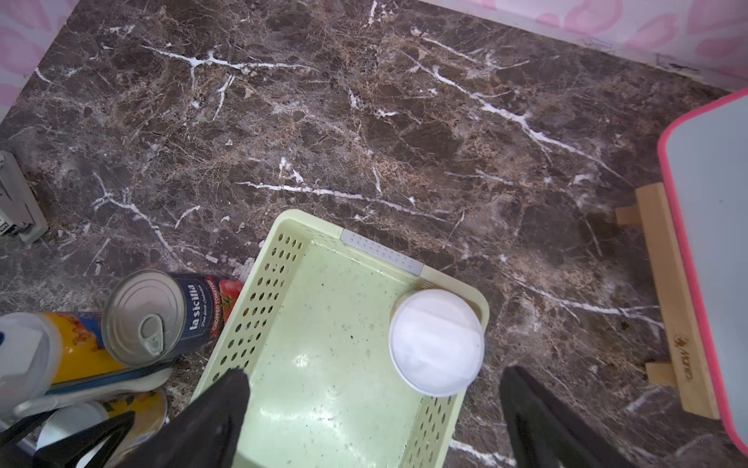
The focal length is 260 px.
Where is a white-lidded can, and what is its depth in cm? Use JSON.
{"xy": [437, 345], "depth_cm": 18.2}
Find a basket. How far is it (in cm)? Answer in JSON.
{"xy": [333, 410], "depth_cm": 29.2}
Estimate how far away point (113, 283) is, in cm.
34.4
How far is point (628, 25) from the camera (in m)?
0.338
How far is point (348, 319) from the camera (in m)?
0.308
